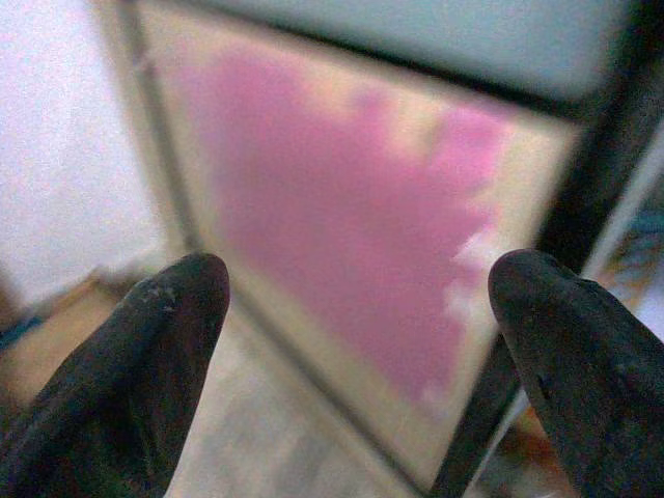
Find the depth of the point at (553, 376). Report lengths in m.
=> 0.077 m.
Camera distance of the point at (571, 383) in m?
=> 0.071 m.
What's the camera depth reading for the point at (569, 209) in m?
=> 0.280 m.
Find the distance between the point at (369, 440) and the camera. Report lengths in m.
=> 0.758 m.
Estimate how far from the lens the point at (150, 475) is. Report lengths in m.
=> 0.065 m.
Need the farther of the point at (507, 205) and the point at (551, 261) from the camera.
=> The point at (507, 205).
